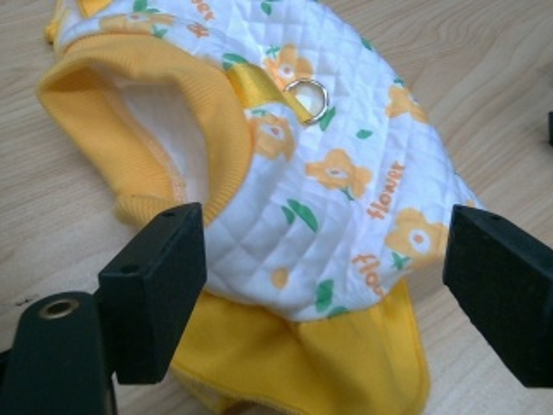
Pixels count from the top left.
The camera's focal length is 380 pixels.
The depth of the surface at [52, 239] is 153 millimeters.
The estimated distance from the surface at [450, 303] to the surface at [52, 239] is 170 millimeters.
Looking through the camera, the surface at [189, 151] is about 167 millimeters away.
